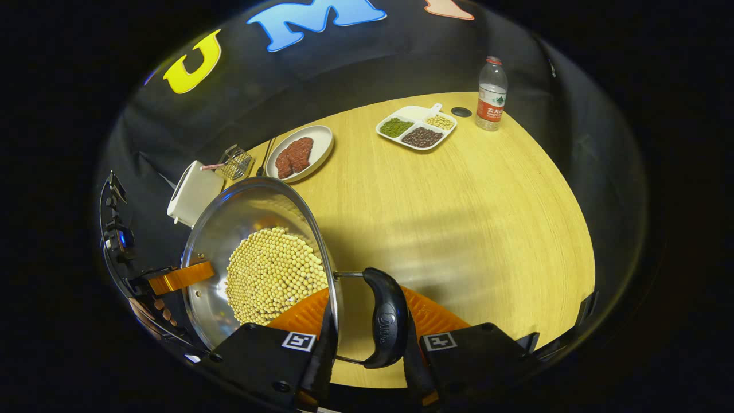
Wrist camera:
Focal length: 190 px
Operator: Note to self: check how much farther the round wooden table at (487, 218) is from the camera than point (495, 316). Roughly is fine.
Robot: about 8 centimeters
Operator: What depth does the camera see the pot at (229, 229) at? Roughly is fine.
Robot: about 21 centimeters
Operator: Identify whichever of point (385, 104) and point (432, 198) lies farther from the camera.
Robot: point (385, 104)
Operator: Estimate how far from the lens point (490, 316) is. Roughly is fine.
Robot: about 18 centimeters
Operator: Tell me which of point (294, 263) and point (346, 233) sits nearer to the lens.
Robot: point (294, 263)
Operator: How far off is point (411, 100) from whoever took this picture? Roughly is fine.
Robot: about 48 centimeters
